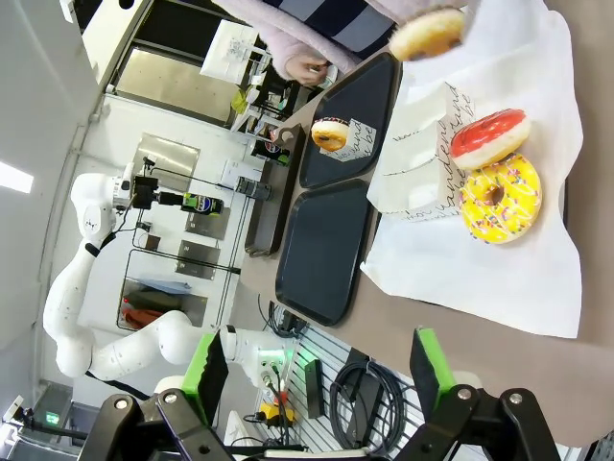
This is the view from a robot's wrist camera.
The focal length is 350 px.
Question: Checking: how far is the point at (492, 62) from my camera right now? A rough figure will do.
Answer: 36 cm, roughly.

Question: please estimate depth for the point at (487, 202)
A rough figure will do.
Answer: Roughly 31 cm from the viewpoint.

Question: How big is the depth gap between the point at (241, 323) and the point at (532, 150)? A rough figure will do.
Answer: About 360 cm.

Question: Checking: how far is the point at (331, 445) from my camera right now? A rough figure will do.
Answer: 73 cm.

